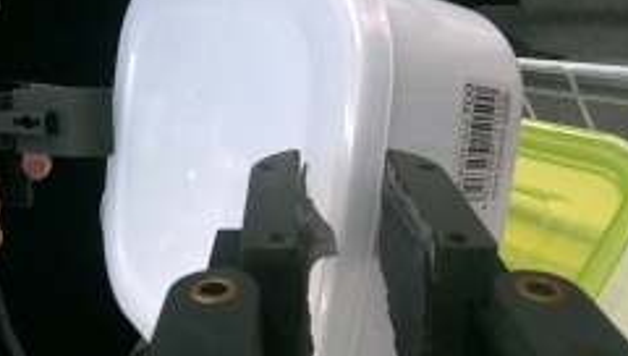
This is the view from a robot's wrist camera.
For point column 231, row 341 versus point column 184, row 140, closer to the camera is point column 231, row 341.
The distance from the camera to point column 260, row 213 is 0.084 m.
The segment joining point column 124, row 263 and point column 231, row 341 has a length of 0.151 m.
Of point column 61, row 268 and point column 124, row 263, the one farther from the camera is point column 61, row 268.
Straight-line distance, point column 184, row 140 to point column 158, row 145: 0.015 m.
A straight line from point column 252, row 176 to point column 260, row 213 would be 0.015 m long.
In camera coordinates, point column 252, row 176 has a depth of 0.097 m.
